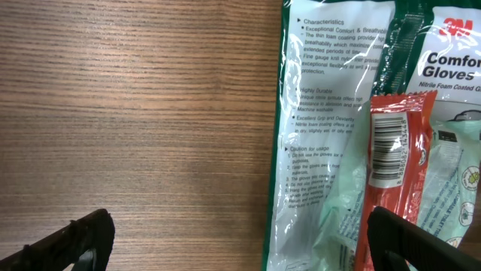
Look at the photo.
forward gripper travel left to the green packet at (445, 217) = 24 millimetres
fingertips to the red packet at (401, 132) = Right: 67 millimetres / up: 30 millimetres / forward: 20 millimetres
the green packet at (445, 217) lateral side relative to the gripper = Right
